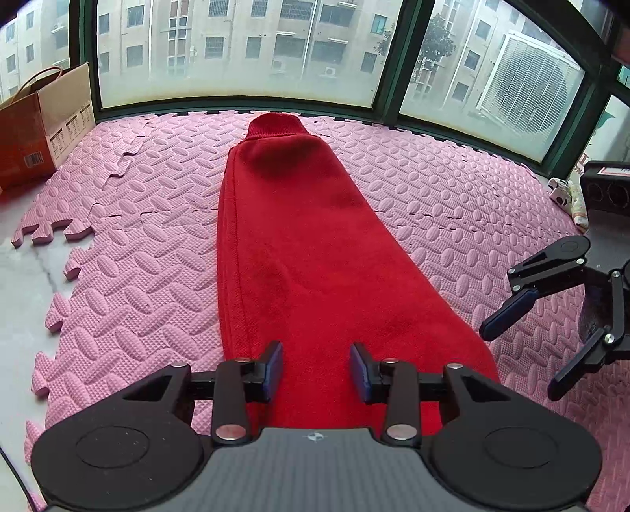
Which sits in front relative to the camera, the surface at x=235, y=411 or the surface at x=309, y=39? The surface at x=235, y=411.
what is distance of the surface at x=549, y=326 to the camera About 24.8 cm.
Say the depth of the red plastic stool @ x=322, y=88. Not in the image.
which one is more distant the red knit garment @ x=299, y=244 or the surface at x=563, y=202 The surface at x=563, y=202.
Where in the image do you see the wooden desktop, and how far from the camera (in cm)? No wooden desktop in this image.
